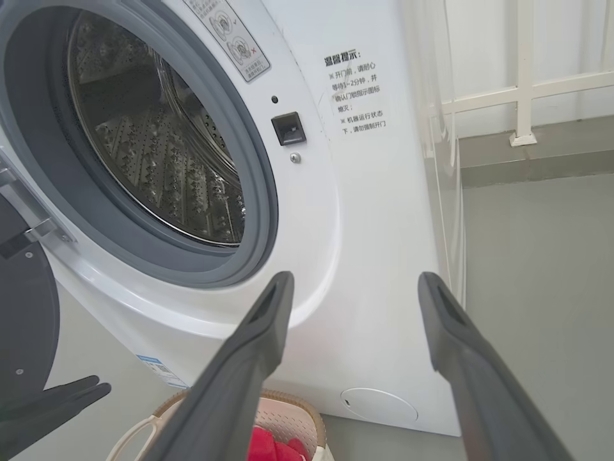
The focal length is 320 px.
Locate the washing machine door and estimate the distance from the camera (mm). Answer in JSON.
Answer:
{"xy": [7, 307], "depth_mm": 404}

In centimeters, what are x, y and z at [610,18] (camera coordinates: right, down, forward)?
(71.4, -50.5, 62.4)

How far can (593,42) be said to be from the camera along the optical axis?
2.195 ft

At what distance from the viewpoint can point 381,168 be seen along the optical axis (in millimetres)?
201

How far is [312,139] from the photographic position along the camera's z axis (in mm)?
229

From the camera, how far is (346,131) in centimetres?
19.6

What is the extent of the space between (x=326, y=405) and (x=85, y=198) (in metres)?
0.433

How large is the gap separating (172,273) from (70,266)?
0.177m

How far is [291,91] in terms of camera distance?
214 millimetres

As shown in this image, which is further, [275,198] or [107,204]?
[107,204]

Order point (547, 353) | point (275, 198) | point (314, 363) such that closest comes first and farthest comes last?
point (275, 198) < point (314, 363) < point (547, 353)

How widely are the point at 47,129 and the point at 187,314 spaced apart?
0.284 meters

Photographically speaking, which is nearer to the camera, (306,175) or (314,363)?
(306,175)

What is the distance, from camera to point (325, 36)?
169 millimetres

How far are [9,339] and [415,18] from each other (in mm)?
542

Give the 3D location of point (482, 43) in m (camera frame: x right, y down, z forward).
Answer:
(0.459, -0.492, 0.761)

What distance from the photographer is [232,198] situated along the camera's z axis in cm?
67.5

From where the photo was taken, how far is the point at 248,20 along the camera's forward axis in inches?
7.81
